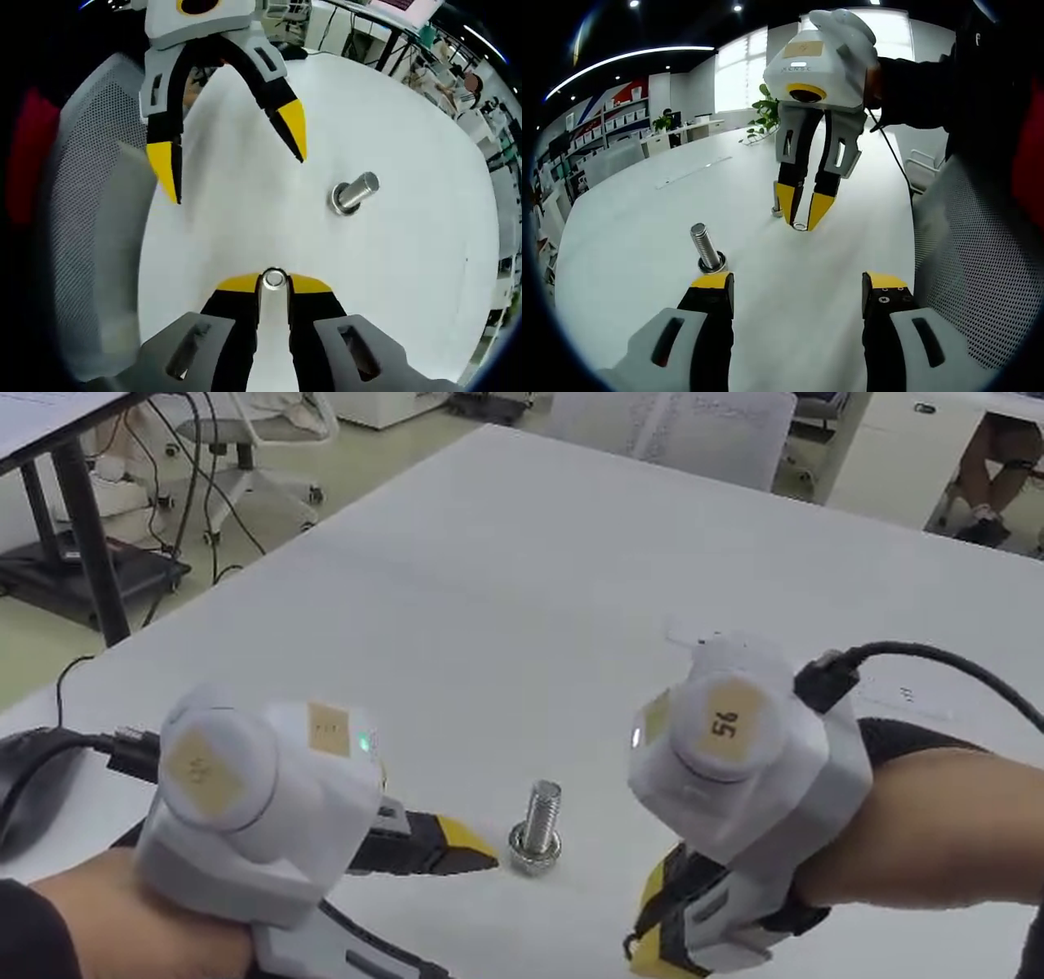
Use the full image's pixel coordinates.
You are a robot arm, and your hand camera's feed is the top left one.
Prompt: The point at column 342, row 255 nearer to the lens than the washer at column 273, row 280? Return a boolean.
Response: false

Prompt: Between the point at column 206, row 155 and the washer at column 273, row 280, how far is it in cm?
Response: approx. 16.1 centimeters

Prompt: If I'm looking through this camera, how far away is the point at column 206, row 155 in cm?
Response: approx. 20.1 centimeters

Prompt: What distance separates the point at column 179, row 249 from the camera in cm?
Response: approx. 16.7 centimeters

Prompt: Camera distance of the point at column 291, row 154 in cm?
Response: approx. 20.3 centimeters

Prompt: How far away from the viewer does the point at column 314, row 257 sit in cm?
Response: approx. 16.8 centimeters

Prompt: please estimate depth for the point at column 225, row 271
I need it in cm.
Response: approx. 16.2 centimeters

